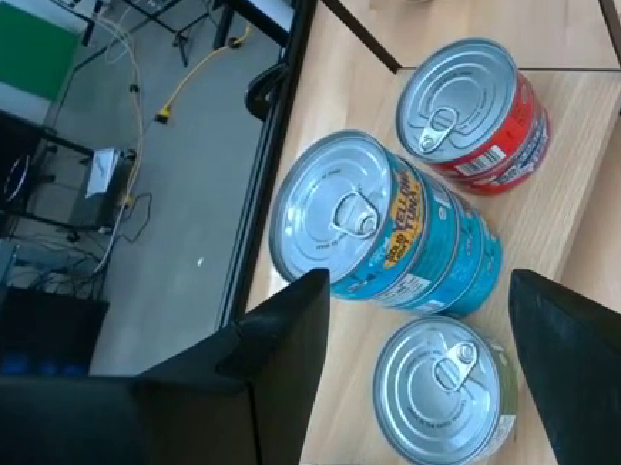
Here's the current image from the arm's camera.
If the red can at (473, 117) were pushed directly away from the centre of the photo, which way would it move in the image, right or left?
right
Measuring x from the photo's centre, increasing to the right, is the silver-lidded can at (443, 391)'s horizontal error negative or positive?
positive
If the goal is to get the silver-lidded can at (443, 391) farther from the photo's vertical midline, should I tap its left or right side?
left
